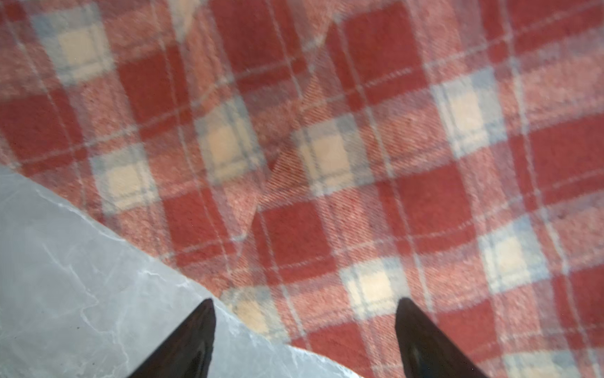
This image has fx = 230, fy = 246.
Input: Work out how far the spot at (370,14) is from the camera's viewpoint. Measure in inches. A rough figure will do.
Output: 5 inches
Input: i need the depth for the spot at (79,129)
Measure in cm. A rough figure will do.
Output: 18 centimeters
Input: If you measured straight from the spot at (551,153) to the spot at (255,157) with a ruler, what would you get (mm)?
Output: 180 millimeters
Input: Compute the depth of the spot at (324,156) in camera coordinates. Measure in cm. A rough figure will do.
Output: 16 centimeters
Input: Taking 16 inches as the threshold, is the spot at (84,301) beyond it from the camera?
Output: no
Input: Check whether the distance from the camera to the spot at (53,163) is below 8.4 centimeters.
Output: no
